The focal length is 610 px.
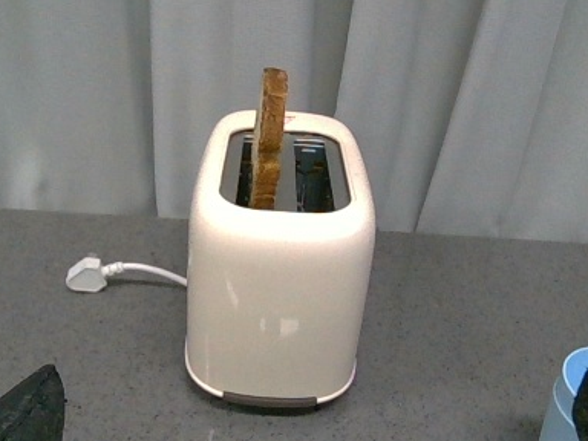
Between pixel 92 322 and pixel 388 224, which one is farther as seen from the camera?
pixel 388 224

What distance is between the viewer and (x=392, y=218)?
0.720 meters

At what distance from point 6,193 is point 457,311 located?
524 mm

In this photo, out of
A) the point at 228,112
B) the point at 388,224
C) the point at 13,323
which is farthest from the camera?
the point at 388,224

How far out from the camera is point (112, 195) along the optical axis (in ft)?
2.316

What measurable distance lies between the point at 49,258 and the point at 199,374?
269 millimetres

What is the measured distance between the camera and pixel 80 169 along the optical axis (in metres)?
0.689

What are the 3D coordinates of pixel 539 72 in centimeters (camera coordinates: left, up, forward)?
(-23.8, 14.2, 62.3)

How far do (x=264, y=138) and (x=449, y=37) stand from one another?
31.7 cm

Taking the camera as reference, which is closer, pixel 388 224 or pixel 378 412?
pixel 378 412

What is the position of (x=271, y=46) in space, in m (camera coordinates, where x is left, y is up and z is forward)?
(0.023, 0.169, 0.615)

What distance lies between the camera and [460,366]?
527 mm

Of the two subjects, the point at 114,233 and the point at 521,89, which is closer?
the point at 521,89

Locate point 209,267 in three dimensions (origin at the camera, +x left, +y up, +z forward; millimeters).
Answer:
(56, -31, 398)

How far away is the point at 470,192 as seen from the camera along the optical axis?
2.266 feet

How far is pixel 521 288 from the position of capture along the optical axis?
0.650m

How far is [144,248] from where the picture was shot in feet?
2.140

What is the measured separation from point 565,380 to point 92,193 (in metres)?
0.530

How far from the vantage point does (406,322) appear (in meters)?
0.579

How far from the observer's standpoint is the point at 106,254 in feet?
2.091

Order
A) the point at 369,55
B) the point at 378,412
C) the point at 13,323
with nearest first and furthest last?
the point at 378,412
the point at 13,323
the point at 369,55

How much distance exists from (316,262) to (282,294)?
32 mm

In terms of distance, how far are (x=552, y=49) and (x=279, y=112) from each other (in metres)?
0.354
